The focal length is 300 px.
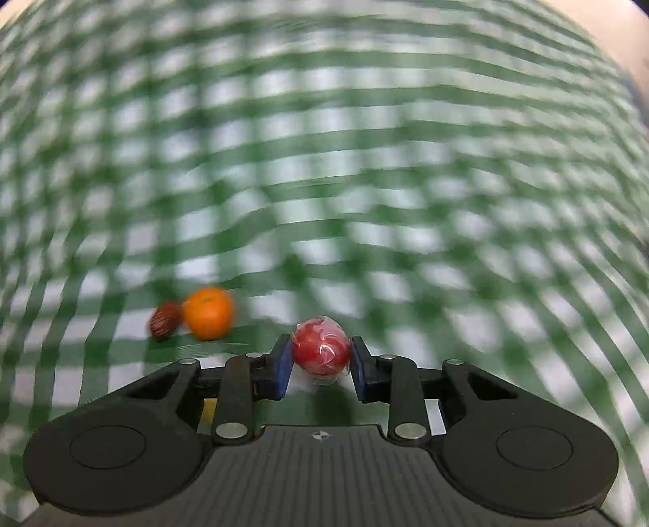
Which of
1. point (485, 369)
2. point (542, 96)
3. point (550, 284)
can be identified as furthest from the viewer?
point (542, 96)

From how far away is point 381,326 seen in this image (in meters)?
0.20

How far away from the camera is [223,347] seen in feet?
0.63

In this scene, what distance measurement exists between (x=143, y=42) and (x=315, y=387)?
0.42 m

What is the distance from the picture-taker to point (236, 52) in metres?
0.29

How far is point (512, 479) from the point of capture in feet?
0.12

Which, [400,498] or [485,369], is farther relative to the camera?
[485,369]

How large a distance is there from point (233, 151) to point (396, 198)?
19.0 cm

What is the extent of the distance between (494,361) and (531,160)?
311mm

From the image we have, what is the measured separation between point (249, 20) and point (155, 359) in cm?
38.7

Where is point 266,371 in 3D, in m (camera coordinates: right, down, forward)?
(-0.019, 0.034, 0.097)

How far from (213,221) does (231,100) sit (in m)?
0.15

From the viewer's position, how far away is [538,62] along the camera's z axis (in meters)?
0.36

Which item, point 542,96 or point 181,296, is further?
point 542,96

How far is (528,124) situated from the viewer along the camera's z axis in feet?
1.13

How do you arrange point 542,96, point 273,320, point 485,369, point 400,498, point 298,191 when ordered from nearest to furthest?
point 400,498
point 485,369
point 273,320
point 298,191
point 542,96

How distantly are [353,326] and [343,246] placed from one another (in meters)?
0.08

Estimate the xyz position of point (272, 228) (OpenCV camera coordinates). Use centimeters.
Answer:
(-4.3, -3.7, 26.2)

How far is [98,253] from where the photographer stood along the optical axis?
253 mm

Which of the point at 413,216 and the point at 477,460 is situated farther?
the point at 413,216

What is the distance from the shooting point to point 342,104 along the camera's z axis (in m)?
0.33

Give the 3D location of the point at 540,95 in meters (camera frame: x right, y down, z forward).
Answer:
(0.379, -0.304, 0.356)

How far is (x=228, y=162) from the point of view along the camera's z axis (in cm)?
31.5
